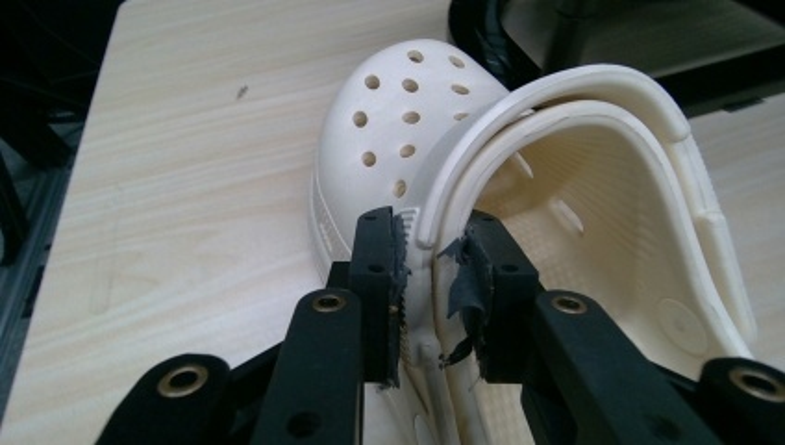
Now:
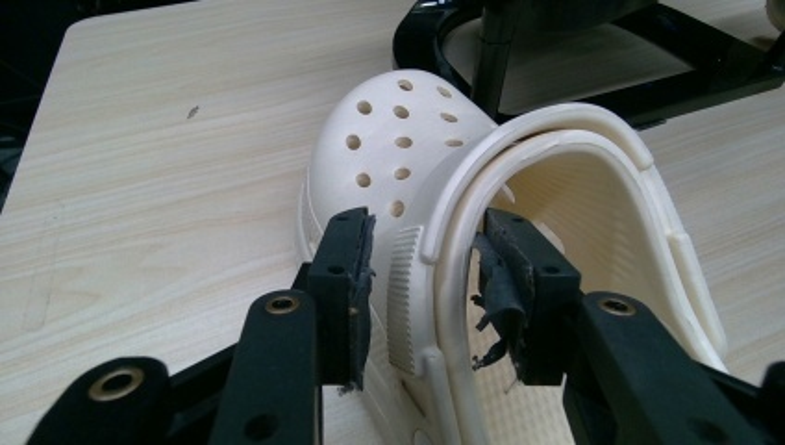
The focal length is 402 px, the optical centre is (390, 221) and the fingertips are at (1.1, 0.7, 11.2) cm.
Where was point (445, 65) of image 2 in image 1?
[496, 35]
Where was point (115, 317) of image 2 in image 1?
[173, 304]
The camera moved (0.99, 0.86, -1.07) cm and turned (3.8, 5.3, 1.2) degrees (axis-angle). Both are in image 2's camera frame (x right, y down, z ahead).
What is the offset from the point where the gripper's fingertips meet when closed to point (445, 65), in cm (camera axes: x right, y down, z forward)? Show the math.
Same point in image 1: (496, 35)
Lens distortion: small
Corrected for the turn = (496, 35) rotated by (-3.8, -5.3, -1.2) degrees = (451, 68)
Parallax in x = 451 − 445 = 6 px, too small to triangulate
Depth by eye ≈ 30.6 cm
Right of the camera = (x − centre x) × depth / focal length = (445 − 390) × 30.6 / 402 = 4.2 cm
Down from the camera = (y − centre y) × depth / focal length = (65 − 221) × 30.6 / 402 = -11.9 cm
Offset = (right, down, depth) − fingertips = (4.2, -11.9, 30.6) − (1.1, 0.7, 11.2) = (3.1, -12.6, 19.4) cm
Would the fingertips close on that exact spot? no
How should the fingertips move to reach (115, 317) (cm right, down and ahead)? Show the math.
Same point in image 1: (173, 304)
Lens distortion: small
Corrected for the turn = (173, 304) rotated by (-3.8, -5.3, -1.2) degrees = (120, 343)
Parallax in y = 343 − 317 = 26 px
Pixels from centre = 343 − 221 = 122 px
Depth = (focal length × move down − pixels from centre × move ahead) / parallax = (402 × 0.86 − 122 × (-1.07)) / 26 = (345.72 − (-130.54)) / 26 = 476.26 / 26 = 18.3 cm
Right of the camera ≈ -12.7 cm
Down from the camera ≈ 4.4 cm
Offset = (right, down, depth) − fingertips = (-12.7, 4.4, 18.3) − (1.1, 0.7, 11.2) = (-13.8, 3.7, 7.1) cm
Would the fingertips close on that exact spot? no
